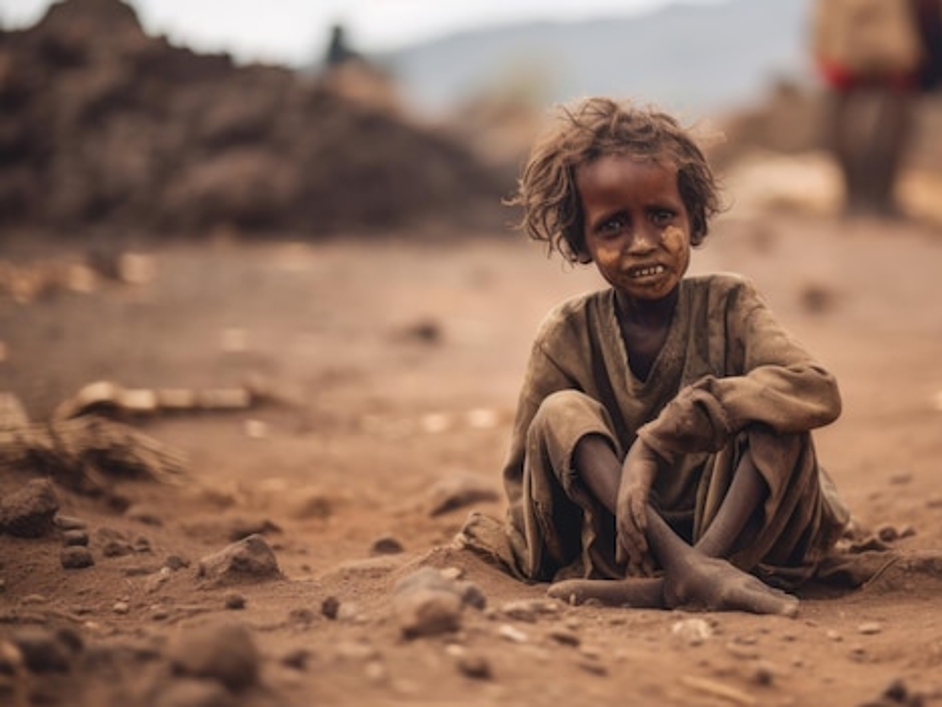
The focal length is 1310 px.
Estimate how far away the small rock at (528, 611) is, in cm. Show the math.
Opposite edges: (494, 612), (562, 608)
True span ≈ 14.1 cm
Span in pixels = sqrt((562 - 494)^2 + (612 - 608)^2) = 68 px
Depth = focal length * true span / span in pixels = 1310 * 14.1 / 68 = 271.6 cm
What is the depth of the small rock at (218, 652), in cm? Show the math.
Opposite edges: (167, 656), (259, 656)
True span ≈ 14.6 cm
Span in pixels = 259 - 167 = 92 px
Depth = focal length * true span / span in pixels = 1310 * 14.6 / 92 = 207.9 cm
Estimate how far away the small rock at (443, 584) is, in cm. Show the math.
Opposite edges: (396, 584), (486, 599)
True span ≈ 18.5 cm
Span in pixels = sqrt((486 - 396)^2 + (599 - 584)^2) = 91 px
Depth = focal length * true span / span in pixels = 1310 * 18.5 / 91 = 266.3 cm
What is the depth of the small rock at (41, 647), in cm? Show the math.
Opposite edges: (8, 639), (82, 645)
True span ≈ 12.5 cm
Span in pixels = sqrt((82 - 8)^2 + (645 - 639)^2) = 74 px
Depth = focal length * true span / span in pixels = 1310 * 12.5 / 74 = 221.3 cm
